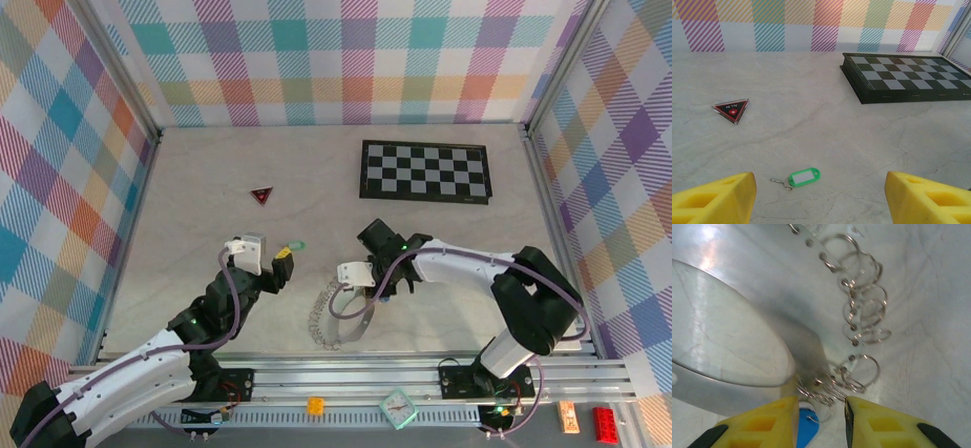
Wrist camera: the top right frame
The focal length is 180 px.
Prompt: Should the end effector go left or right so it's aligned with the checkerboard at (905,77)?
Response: right

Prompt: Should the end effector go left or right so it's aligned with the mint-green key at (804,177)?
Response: left

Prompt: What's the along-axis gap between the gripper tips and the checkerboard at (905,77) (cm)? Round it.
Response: 39

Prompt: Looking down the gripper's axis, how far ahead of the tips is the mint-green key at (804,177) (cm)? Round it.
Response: 13

